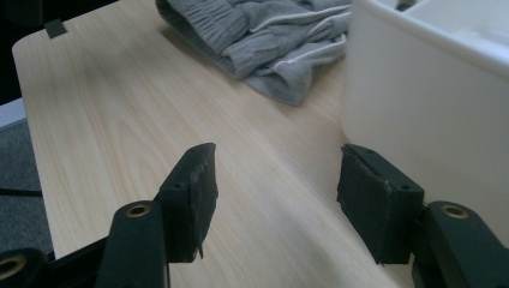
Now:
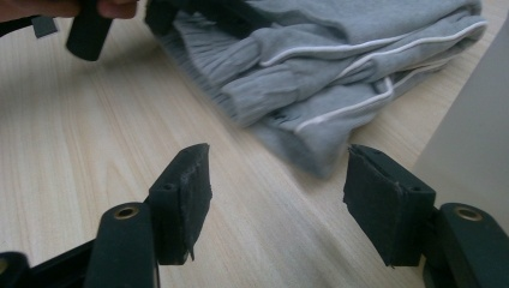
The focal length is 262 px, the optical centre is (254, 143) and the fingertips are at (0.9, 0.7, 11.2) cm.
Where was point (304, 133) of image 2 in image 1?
[279, 68]
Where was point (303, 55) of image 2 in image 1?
[281, 22]
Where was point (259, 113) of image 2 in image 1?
[251, 67]
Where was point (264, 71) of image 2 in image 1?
[253, 35]
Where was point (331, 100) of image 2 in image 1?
[302, 51]
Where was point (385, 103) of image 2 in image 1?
[341, 50]
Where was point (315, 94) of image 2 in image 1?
[291, 50]
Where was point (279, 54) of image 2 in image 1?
[263, 23]
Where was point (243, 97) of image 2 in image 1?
[238, 55]
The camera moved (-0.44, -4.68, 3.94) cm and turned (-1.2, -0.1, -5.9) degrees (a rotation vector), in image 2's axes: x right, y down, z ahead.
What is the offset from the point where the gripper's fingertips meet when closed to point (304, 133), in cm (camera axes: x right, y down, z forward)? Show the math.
In image 1: (279, 68)
Lens distortion: small
With the camera's turn undone = (279, 68) rotated by (1.2, 0.1, 5.9) degrees = (288, 65)
Disparity in y = 65 - 133 = -68 px
Pixels from centre = 65 - 143 = -78 px
Depth = (focal length · move down - pixels from centre · move ahead) / disparity = (262 · (-4.68) - (-78) · 3.94) / (-68) = (-1226.16 - (-307.32)) / (-68) = -918.84 / (-68) = 13.5 cm
Right of the camera = (x - centre x) · depth / focal length = (304 - 254) · 13.5 / 262 = 2.6 cm
Down from the camera = (y - centre y) · depth / focal length = (133 - 143) · 13.5 / 262 = -0.5 cm
From the fingertips = (right, down, depth) - fingertips = (2.6, -0.5, 13.5) - (0.9, 0.7, 11.2) = (1.7, -1.2, 2.3) cm
Between the fingers? no
